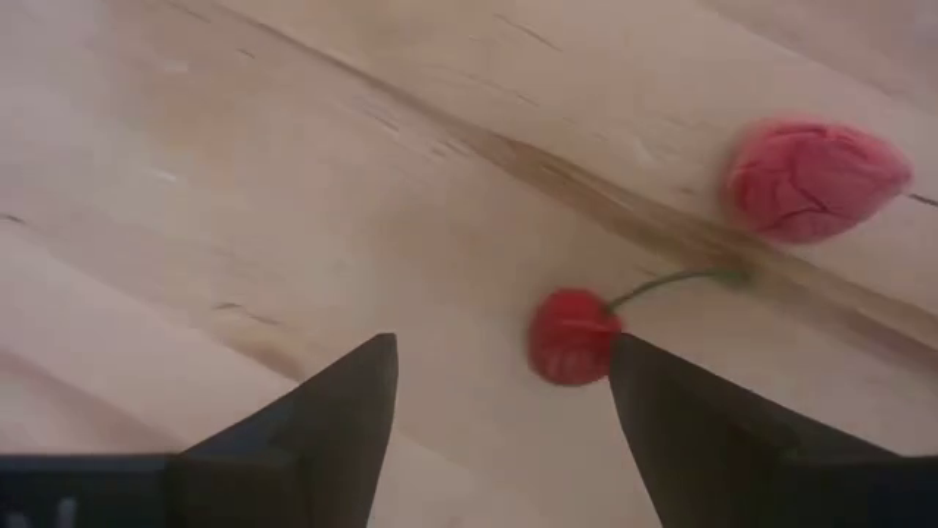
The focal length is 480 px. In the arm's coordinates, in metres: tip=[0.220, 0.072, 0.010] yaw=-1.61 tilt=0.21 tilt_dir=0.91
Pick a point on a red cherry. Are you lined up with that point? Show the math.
Red cherry: at (575, 329)
Spot straight below the gripper: (519, 312)
Gap right in the picture ≈ 0.015 m
Gap up in the picture ≈ 0.000 m
Picture right, in the arm's axes = (cos(yaw), sin(yaw)) = (cos(-1.61), sin(-1.61)) = (-0.039, -0.999)
Picture up, in the arm's axes = (-sin(yaw), cos(yaw)) = (0.999, -0.039)
Move = gap right · picture right + gap up · picture up = 0.015 · (-0.039, -0.999) + 0.000 · (0.999, -0.039) = (-0.001, -0.015) m
Goal = tip + move = (0.220, 0.072) + (-0.001, -0.015) = (0.219, 0.057) m
Distance to move = √((-0.001)² + (-0.015)²) = 0.015 m
Lined up (within 0.02 m)? 0.015 < 0.02, so yes
